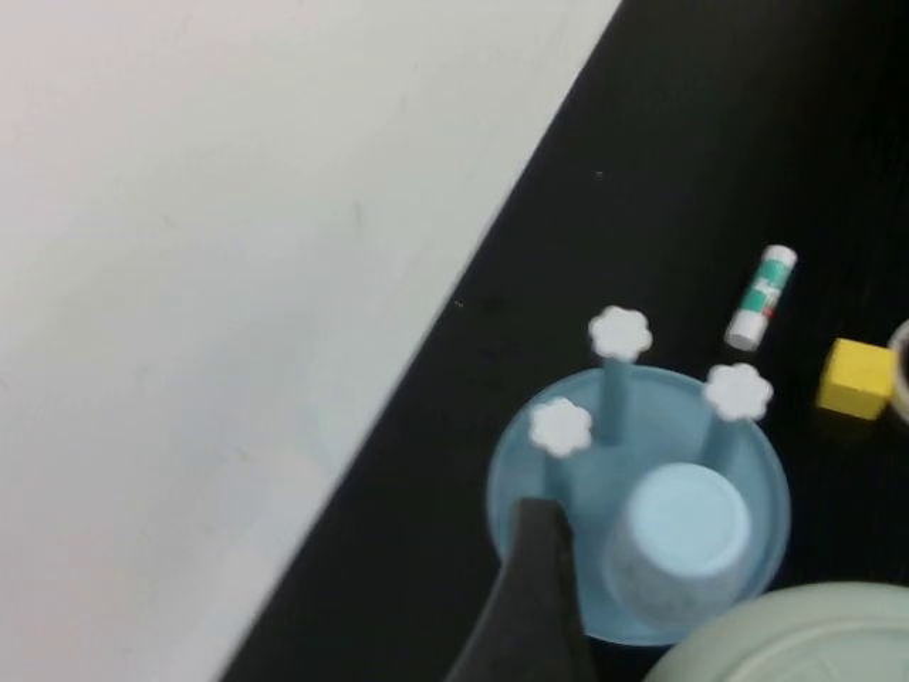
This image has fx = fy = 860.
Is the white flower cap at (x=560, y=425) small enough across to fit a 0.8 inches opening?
no

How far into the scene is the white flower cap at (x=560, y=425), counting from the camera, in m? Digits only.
0.438

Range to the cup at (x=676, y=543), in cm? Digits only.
41.3

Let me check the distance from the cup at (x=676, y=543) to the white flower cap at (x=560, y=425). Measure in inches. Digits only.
3.1

